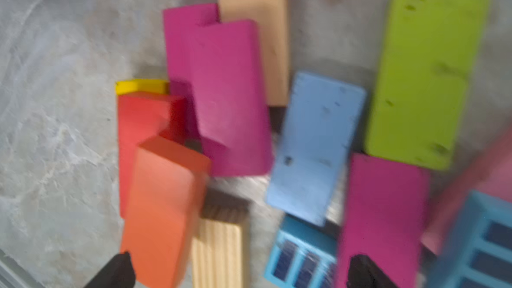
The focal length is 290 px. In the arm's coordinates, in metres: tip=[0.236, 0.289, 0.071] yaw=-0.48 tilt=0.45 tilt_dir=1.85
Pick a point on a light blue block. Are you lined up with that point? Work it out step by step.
Light blue block: pixel (325, 101)
Going straight down, the gripper lands at: (278, 204)
Gap right in the picture ≈ 0.019 m
Gap up in the picture ≈ 0.047 m
Picture right, in the arm's axes = (cos(yaw), sin(yaw)) = (cos(-0.48), sin(-0.48)) = (0.887, -0.462)
Picture up, in the arm's axes = (-sin(yaw), cos(yaw)) = (0.462, 0.887)
Move = gap right × picture right + gap up × picture up = 0.019 × (0.887, -0.462) + 0.047 × (0.462, 0.887) = (0.039, 0.033) m
Target = tip + move = (0.236, 0.289) + (0.039, 0.033) = (0.275, 0.322) m
Distance to move = √(0.039² + 0.033²) = 0.051 m
Lined up (within 0.02 m)? 0.051 ≥ 0.02, so no
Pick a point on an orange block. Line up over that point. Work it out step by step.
Orange block: pixel (169, 168)
Going straight down, the gripper lands at: (278, 204)
Gap right in the picture ≈ -0.041 m
Gap up in the picture ≈ 0.022 m
Picture right, in the arm's axes = (cos(yaw), sin(yaw)) = (cos(-0.48), sin(-0.48)) = (0.887, -0.462)
Picture up, in the arm's axes = (-sin(yaw), cos(yaw)) = (0.462, 0.887)
Move = gap right × picture right + gap up × picture up = -0.041 × (0.887, -0.462) + 0.022 × (0.462, 0.887) = (-0.026, 0.038) m
Target = tip + move = (0.236, 0.289) + (-0.026, 0.038) = (0.210, 0.327) m
Distance to move = √((-0.026)² + 0.038²) = 0.046 m
Lined up to begin with (within 0.02 m)? 0.046 ≥ 0.02, so no
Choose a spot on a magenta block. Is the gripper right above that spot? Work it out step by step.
Magenta block: pixel (386, 184)
Going straight down, the gripper lands at: (278, 204)
Gap right in the picture ≈ 0.046 m
Gap up in the picture ≈ 0.016 m
Picture right, in the arm's axes = (cos(yaw), sin(yaw)) = (cos(-0.48), sin(-0.48)) = (0.887, -0.462)
Picture up, in the arm's axes = (-sin(yaw), cos(yaw)) = (0.462, 0.887)
Move = gap right × picture right + gap up × picture up = 0.046 × (0.887, -0.462) + 0.016 × (0.462, 0.887) = (0.048, -0.007) m
Target = tip + move = (0.236, 0.289) + (0.048, -0.007) = (0.284, 0.282) m
Distance to move = √(0.048² + (-0.007)²) = 0.049 m
Lined up (within 0.02 m)? 0.049 ≥ 0.02, so no
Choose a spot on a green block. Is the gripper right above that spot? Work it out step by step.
Green block: pixel (435, 20)
Going straight down, the gripper lands at: (278, 204)
Gap right in the picture ≈ 0.058 m
Gap up in the picture ≈ 0.077 m
Picture right, in the arm's axes = (cos(yaw), sin(yaw)) = (cos(-0.48), sin(-0.48)) = (0.887, -0.462)
Picture up, in the arm's axes = (-sin(yaw), cos(yaw)) = (0.462, 0.887)
Move = gap right × picture right + gap up × picture up = 0.058 × (0.887, -0.462) + 0.077 × (0.462, 0.887) = (0.087, 0.042) m
Target = tip + move = (0.236, 0.289) + (0.087, 0.042) = (0.323, 0.331) m
Distance to move = √(0.087² + 0.042²) = 0.097 m
Lined up (within 0.02 m)? 0.097 ≥ 0.02, so no
